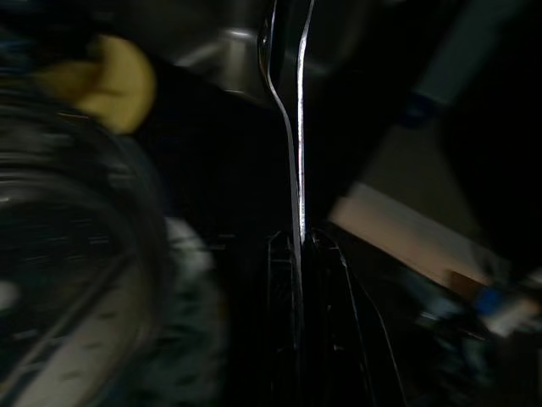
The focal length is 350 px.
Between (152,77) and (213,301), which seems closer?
(213,301)

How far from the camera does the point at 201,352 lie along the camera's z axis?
0.18 meters

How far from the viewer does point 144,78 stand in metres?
0.28

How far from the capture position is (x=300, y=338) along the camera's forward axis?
0.07 meters

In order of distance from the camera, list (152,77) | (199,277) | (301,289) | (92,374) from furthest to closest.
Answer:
1. (152,77)
2. (199,277)
3. (92,374)
4. (301,289)

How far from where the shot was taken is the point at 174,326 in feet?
0.60

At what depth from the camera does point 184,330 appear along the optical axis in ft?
0.60

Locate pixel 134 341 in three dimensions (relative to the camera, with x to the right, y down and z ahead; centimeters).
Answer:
(-6.3, 6.4, 15.8)

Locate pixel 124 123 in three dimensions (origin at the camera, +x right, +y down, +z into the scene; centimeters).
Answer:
(-10.8, -5.7, 25.4)

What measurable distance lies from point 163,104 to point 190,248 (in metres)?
0.14

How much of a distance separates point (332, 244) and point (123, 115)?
223mm

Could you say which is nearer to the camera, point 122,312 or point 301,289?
point 301,289

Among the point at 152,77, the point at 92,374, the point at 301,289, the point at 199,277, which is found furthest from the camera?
the point at 152,77

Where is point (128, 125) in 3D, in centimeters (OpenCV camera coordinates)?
(-10.6, -5.6, 25.5)

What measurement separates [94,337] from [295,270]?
11.8cm

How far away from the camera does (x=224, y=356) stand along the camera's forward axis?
178 mm

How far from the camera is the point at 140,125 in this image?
0.893ft

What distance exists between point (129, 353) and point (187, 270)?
5.6 cm

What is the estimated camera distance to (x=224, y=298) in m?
0.19

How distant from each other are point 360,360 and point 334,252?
0.03 metres

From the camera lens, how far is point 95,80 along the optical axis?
27.2 centimetres

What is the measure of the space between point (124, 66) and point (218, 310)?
217 mm

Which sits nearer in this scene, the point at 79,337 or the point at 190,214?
the point at 79,337
